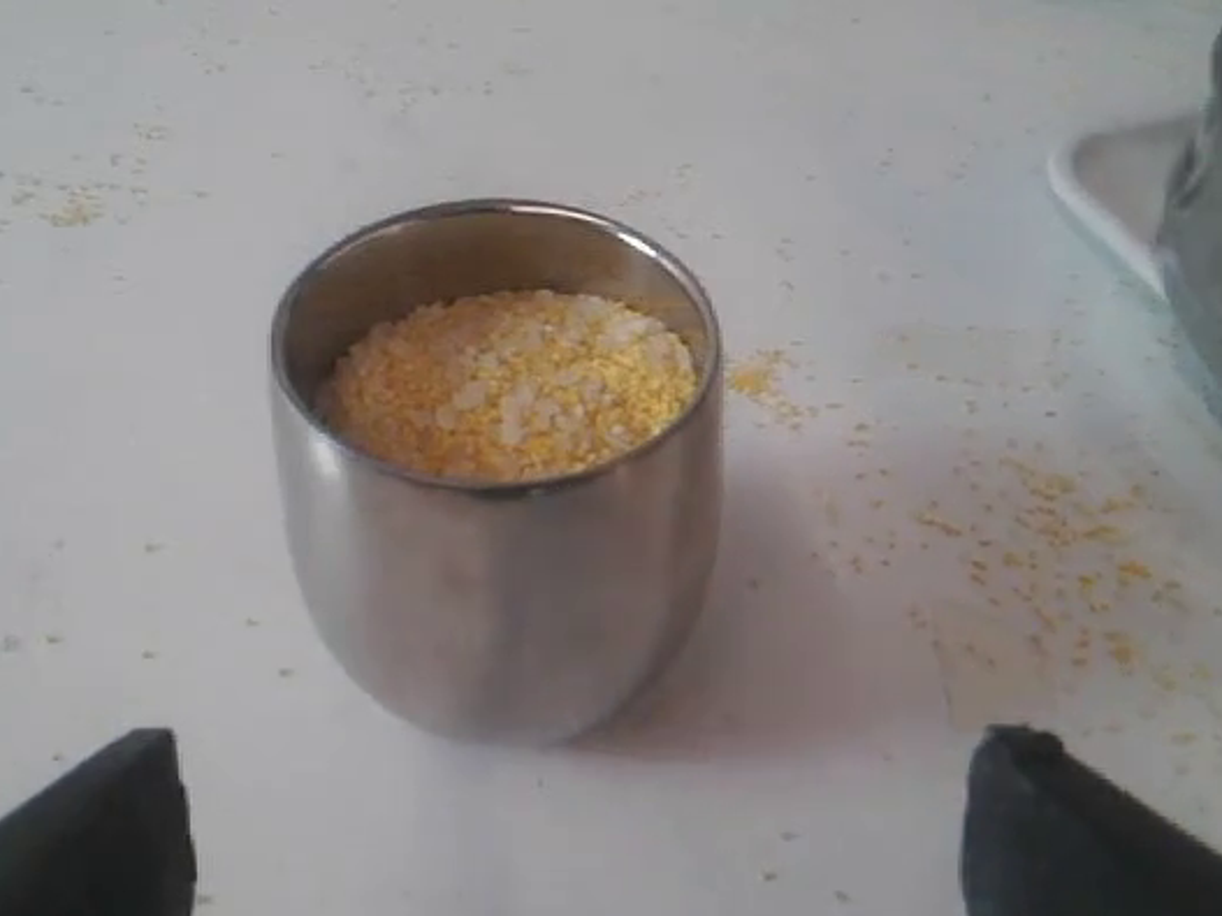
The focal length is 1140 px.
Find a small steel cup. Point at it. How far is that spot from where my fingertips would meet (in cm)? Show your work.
Where the fingertips would meet: at (581, 810), depth ≈ 12.0 cm
Small steel cup: at (499, 613), depth ≈ 16.0 cm
Forward = object depth - fingertip depth = 16.0 - 12.0 = 4.0 cm
Right of the fingertips ≈ -1.1 cm
Down from the fingertips ≈ -1.7 cm
Total distance = √(forward² + right² + down²) = √(4.0² + (-1.1)² + (-1.7)²) = 4.5 cm
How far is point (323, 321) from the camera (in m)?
0.180
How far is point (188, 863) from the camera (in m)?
0.117
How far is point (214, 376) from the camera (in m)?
0.270
